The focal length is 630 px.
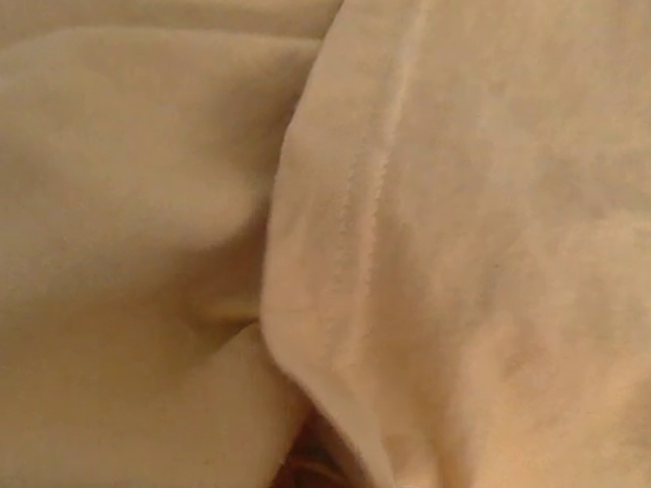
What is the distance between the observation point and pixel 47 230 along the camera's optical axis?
115mm

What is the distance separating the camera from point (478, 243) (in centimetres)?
12.4

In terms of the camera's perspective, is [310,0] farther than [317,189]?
Yes

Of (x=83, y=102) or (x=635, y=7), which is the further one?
(x=635, y=7)

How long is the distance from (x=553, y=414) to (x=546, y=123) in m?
0.069

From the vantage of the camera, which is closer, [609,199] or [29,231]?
[29,231]

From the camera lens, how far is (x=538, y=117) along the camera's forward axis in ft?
0.487

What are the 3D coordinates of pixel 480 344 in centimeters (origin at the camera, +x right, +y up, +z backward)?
(2.9, -1.9, -11.7)

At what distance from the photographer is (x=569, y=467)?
0.391 ft

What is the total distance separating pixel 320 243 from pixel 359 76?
1.60 inches

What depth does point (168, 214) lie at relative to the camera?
120mm

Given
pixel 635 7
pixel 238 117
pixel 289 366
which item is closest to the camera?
pixel 289 366

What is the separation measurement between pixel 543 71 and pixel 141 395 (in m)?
0.119

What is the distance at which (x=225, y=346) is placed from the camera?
0.123 meters

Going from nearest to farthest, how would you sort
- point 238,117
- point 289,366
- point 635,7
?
1. point 289,366
2. point 238,117
3. point 635,7

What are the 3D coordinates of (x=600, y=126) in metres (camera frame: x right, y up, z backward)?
(0.067, 0.028, -0.150)

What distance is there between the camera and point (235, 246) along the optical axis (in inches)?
4.89

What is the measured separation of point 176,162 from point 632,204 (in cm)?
9.9

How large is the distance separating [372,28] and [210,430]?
9.5 centimetres

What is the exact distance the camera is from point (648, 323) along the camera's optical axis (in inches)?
4.87

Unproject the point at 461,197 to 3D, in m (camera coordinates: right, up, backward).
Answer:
(0.028, 0.009, -0.128)

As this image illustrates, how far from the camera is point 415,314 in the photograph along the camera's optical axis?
11.9 centimetres

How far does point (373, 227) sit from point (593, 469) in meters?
0.066
